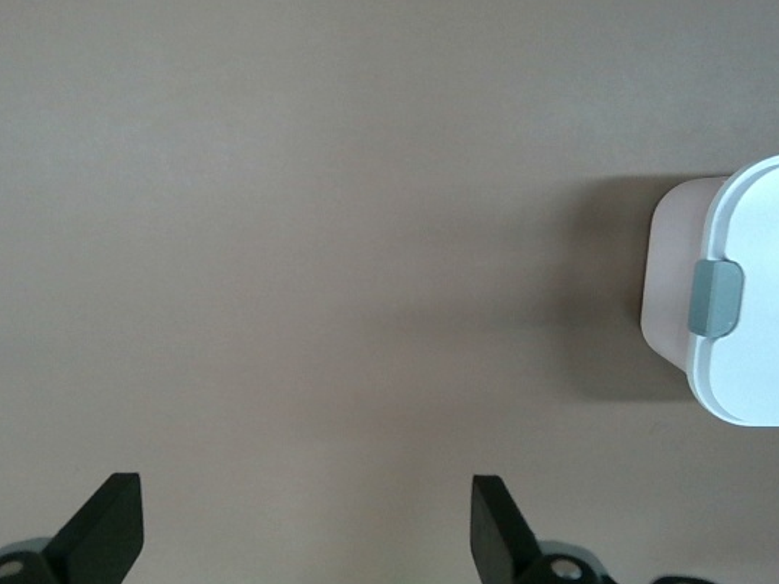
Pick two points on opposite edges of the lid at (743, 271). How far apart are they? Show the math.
Actual size ~ 22.6 cm
Edge pixels: (743, 169), (743, 424)
Size in pixels = 424 - 169 = 255 px
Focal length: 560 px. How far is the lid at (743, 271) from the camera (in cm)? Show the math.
Distance from the camera = focal length * actual size / size in pixels = 560 * 22.6 / 255 = 49.6 cm
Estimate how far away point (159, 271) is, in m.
0.614
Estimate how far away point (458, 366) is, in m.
0.640
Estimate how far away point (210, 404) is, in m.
0.645
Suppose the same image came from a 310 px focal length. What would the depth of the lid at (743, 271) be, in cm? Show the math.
Distance from the camera = focal length * actual size / size in pixels = 310 * 22.6 / 255 = 27.5 cm
